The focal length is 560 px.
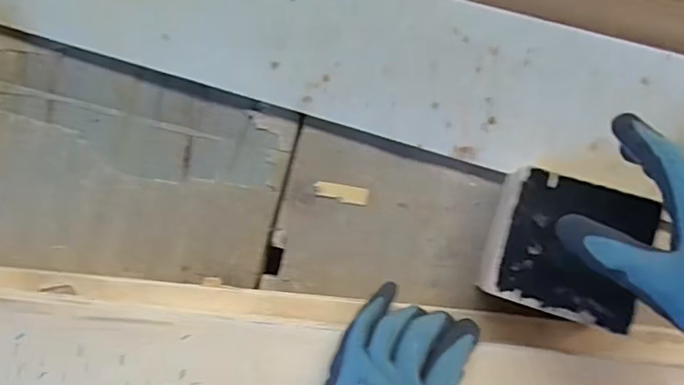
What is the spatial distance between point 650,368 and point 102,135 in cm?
46.3

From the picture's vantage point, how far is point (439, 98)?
0.43m

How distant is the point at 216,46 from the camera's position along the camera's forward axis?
46.0 centimetres

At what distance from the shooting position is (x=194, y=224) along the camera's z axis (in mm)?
472

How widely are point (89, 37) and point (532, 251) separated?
0.41m

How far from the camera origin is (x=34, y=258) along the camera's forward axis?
0.48 metres

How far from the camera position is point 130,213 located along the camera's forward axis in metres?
0.48

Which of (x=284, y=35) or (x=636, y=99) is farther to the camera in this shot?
(x=284, y=35)

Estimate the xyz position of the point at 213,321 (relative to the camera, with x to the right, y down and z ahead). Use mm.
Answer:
(-95, 96, 412)

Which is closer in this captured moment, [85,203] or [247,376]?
[247,376]

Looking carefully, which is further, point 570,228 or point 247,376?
point 247,376

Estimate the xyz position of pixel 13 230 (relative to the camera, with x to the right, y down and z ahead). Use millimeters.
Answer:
(-292, 34, 492)

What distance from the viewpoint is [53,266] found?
1.580 ft

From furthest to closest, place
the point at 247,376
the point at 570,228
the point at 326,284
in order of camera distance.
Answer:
the point at 326,284 > the point at 247,376 > the point at 570,228

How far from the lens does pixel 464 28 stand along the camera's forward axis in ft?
1.34

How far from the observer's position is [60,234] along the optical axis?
0.48 m

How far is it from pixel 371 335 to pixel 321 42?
0.746 ft

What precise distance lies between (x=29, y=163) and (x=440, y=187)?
1.161 feet

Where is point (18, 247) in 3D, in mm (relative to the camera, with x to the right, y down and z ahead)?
(-285, 49, 490)

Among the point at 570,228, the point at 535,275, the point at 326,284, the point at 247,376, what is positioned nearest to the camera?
the point at 570,228

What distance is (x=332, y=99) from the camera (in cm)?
44.9

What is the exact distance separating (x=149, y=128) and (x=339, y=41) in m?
0.19

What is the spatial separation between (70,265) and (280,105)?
0.23 metres
